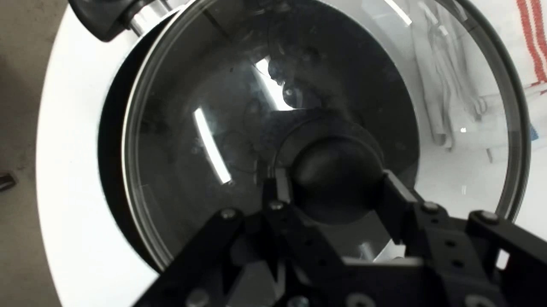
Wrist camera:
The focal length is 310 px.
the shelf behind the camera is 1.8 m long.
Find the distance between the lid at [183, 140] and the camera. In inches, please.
Maybe 8.0 inches.

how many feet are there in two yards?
there are 6 feet in two yards.

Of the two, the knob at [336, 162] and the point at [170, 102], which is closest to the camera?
The knob at [336, 162], it seems.

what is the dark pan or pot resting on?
it's resting on a white surface.

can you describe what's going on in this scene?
a black gripper is reaching over a clear glass lid with a dark round knob. the lid sits partly over a dark pan or pot on a white surface, and there's a white cloth with red stripes near the upper right corner.

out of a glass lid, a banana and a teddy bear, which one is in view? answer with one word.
lid

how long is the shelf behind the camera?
the shelf is 1.8 m long.

